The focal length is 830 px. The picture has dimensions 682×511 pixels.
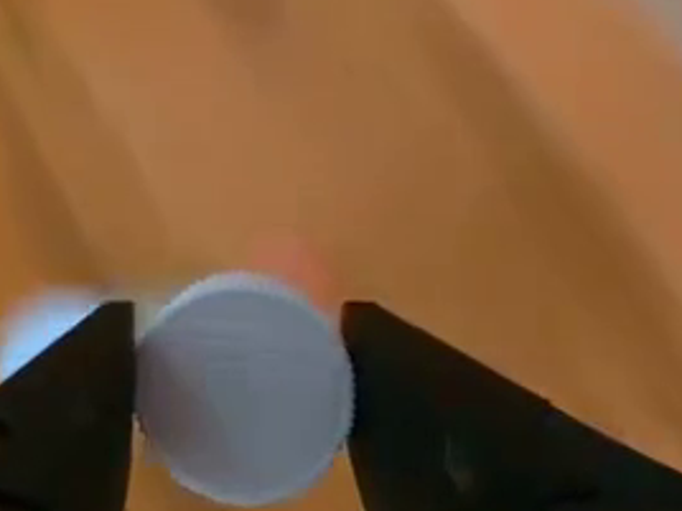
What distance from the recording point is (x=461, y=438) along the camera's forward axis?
0.247 feet

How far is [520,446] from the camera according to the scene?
7.3 centimetres

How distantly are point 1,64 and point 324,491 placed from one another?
13.3 cm

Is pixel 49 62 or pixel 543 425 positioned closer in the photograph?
pixel 543 425

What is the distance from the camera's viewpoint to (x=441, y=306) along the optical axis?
18.6cm

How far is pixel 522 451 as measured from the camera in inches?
2.82

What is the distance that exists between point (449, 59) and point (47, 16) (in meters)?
0.100

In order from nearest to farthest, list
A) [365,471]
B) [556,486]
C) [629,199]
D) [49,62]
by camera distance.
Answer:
[556,486]
[365,471]
[629,199]
[49,62]

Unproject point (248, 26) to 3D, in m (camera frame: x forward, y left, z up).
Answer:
(0.190, 0.022, 0.054)

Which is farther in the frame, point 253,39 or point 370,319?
point 253,39

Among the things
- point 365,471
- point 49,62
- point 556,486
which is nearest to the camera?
point 556,486

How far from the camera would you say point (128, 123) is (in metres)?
0.196

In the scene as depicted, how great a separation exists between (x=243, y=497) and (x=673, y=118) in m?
0.125

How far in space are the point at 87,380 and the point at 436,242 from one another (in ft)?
0.386

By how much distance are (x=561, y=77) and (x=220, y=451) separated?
0.393 ft

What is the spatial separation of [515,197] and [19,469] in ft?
0.456

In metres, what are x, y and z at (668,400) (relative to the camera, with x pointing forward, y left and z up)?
(0.180, -0.063, -0.028)

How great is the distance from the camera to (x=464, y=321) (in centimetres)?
18.5

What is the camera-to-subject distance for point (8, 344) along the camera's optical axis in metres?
0.203

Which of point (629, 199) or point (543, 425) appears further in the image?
point (629, 199)

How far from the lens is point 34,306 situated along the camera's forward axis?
0.663ft

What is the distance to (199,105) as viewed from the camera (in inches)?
7.61

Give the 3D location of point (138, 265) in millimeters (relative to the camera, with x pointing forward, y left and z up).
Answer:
(197, 49, -3)
